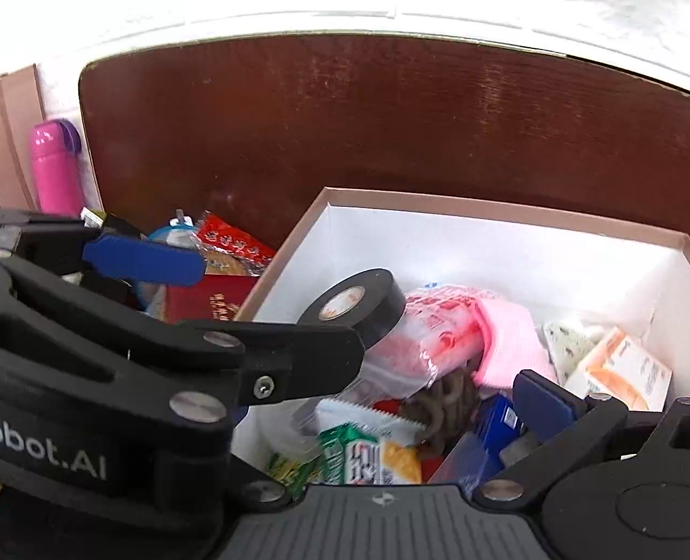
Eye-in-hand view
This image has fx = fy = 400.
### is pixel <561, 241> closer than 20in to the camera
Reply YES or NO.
YES

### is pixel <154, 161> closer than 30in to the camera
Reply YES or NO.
YES

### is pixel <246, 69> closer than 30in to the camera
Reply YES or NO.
YES

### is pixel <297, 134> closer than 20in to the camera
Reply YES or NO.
YES

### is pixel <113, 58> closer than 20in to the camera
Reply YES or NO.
YES

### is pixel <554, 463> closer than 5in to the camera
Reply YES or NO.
YES

